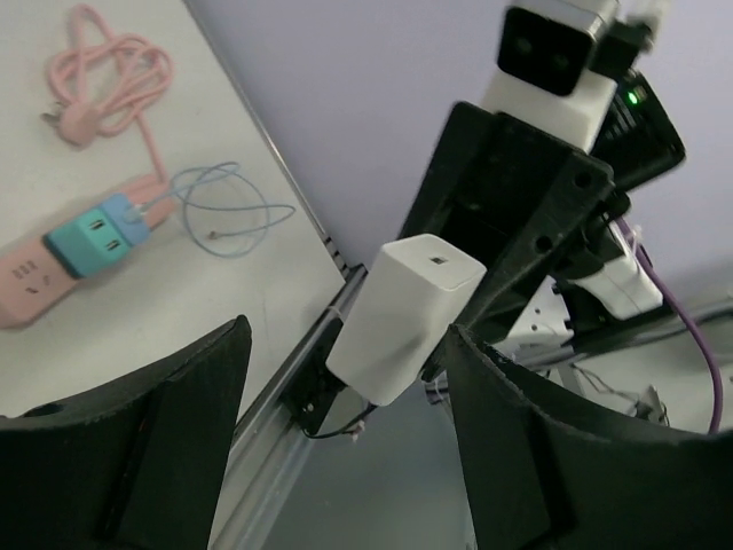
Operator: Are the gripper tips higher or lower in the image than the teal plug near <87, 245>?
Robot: Lower
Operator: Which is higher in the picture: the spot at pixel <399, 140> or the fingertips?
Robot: The spot at pixel <399, 140>
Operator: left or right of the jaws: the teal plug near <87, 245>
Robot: Left
